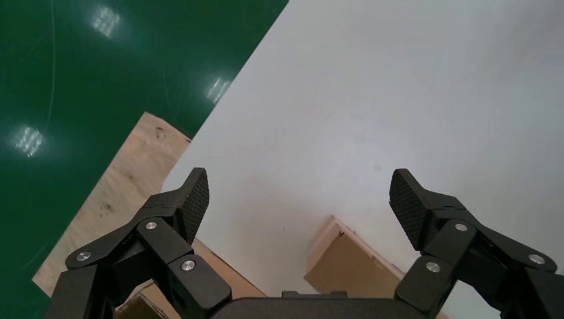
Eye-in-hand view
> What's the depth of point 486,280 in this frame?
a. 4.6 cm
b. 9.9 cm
b.
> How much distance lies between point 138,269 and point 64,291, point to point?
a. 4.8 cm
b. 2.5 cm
b.
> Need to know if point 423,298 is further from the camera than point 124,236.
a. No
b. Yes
a.
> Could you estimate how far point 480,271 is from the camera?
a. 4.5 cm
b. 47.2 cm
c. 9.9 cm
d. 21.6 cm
c.
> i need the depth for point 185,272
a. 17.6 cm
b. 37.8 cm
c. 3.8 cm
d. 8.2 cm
d.
